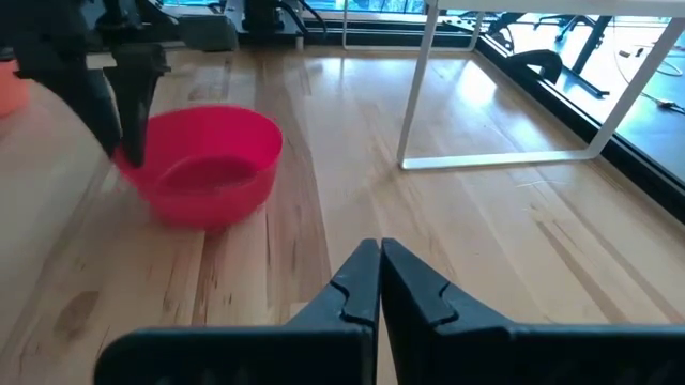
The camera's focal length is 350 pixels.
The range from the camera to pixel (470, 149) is 373 mm.
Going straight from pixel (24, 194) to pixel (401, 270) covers 328 mm.
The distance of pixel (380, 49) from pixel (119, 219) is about 449 mm.
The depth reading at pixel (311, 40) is 549 mm.
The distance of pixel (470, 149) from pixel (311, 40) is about 322 mm.
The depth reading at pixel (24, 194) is 273 mm.
